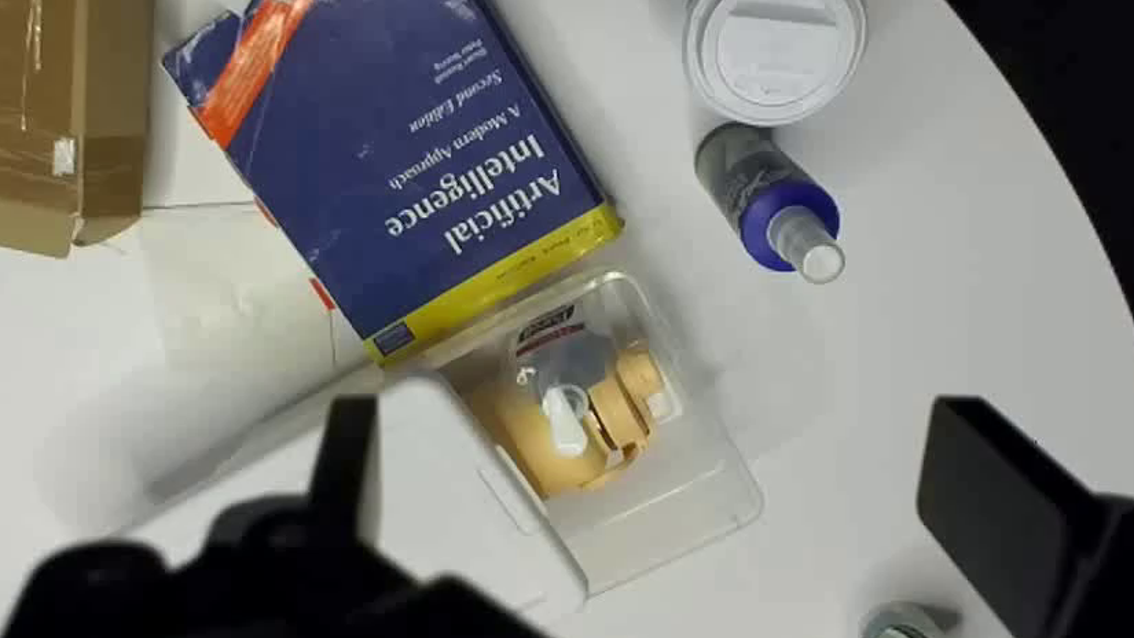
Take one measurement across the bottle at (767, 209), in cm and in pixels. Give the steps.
Actual size ≈ 4.7 cm
Opposite edges: (740, 237), (805, 172)
Size in pixels = √((805 - 740)² + (237 - 172)²) = 92 px
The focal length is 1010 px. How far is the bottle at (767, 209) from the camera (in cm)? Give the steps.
Distance = focal length · actual size / size in pixels = 1010 · 4.7 / 92 = 51.6 cm
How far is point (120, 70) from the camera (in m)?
0.61
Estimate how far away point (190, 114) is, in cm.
65.4
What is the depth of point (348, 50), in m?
0.59
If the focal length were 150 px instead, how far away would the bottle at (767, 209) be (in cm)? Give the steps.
Distance = focal length · actual size / size in pixels = 150 · 4.7 / 92 = 7.7 cm
